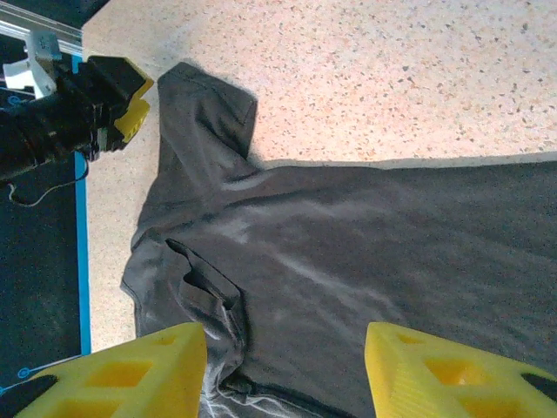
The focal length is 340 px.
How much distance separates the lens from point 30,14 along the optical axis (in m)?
0.603

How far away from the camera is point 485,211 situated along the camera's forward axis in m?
0.218

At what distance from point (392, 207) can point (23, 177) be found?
2.232 ft

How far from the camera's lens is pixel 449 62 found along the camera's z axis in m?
0.230

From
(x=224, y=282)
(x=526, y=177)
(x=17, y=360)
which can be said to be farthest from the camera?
(x=17, y=360)

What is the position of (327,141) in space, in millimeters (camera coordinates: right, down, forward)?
(41, -61, 294)

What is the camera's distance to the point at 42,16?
61.5 cm

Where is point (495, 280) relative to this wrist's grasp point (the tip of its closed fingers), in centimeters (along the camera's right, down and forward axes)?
(13.6, 0.9, 12.2)

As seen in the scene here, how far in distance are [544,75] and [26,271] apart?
0.792 meters

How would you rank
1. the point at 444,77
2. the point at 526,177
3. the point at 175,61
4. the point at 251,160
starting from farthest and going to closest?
the point at 175,61 > the point at 251,160 > the point at 444,77 > the point at 526,177

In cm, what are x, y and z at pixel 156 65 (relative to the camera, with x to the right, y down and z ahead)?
(-17.1, -20.3, 46.8)

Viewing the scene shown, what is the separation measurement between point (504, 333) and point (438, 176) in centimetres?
10.9

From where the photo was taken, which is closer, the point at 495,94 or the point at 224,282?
the point at 495,94

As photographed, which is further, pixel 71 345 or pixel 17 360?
pixel 71 345

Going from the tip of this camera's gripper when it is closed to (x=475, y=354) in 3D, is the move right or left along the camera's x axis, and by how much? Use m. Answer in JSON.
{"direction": "right", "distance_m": 0.039}

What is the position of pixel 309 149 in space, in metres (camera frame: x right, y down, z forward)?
(0.027, -0.057, 0.306)

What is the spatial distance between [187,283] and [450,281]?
0.289m

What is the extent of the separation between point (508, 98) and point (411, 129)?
6.1 centimetres

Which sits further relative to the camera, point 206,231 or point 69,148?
point 206,231

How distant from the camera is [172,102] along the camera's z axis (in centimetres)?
43.2

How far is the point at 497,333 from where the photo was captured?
0.215 meters

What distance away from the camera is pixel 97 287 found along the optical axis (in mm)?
614

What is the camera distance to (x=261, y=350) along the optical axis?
1.146ft

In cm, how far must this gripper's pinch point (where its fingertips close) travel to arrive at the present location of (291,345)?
24.8

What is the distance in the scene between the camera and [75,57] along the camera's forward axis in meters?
0.681

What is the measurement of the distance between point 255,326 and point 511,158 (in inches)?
10.58

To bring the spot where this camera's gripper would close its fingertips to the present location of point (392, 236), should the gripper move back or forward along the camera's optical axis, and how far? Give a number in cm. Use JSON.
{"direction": "forward", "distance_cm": 16.5}
